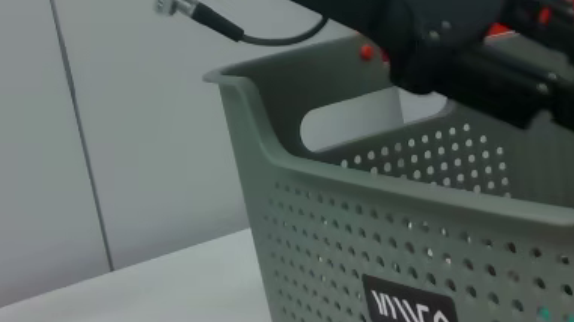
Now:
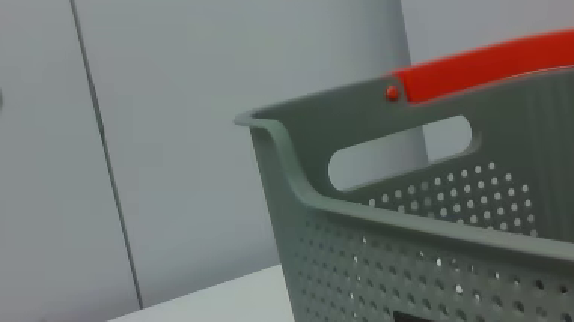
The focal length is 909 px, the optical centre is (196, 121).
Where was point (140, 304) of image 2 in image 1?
[111, 268]
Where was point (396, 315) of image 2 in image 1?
[365, 278]
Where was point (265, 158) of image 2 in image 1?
[235, 117]
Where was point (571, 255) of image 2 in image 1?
[546, 217]
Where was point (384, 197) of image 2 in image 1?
[357, 159]
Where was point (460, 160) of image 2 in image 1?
[435, 121]
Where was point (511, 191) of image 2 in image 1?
[485, 154]
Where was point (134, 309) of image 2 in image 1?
[104, 272]
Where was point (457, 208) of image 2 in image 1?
[430, 170]
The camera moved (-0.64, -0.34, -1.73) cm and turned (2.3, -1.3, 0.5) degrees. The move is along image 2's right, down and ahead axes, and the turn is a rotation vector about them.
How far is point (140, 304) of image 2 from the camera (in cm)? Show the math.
In image 1: (111, 268)
Lens distortion: small
Corrected for the turn = (111, 268) rotated by (-2.3, 1.3, -0.5) degrees = (133, 306)
Parallax in x = 133 - 140 = -7 px, too small to triangulate
Depth by eye: about 90.1 cm
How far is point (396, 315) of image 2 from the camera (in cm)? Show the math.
In image 1: (365, 278)
Lens distortion: small
Corrected for the turn = (365, 278) rotated by (-2.3, 1.3, -0.5) degrees = (389, 315)
Parallax in x = 389 - 396 = -7 px, too small to triangulate
Depth by eye: about 40.6 cm
